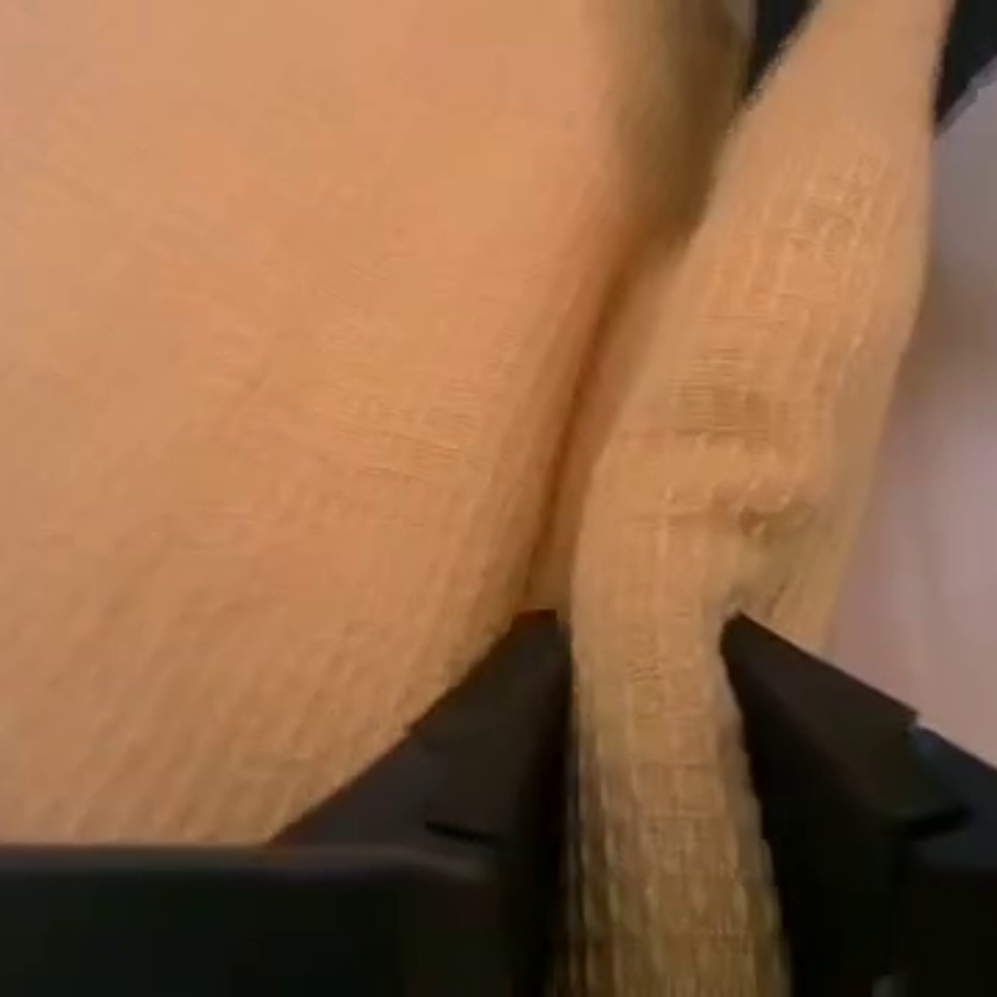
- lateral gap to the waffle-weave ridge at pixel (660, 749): 0.2 cm to the right
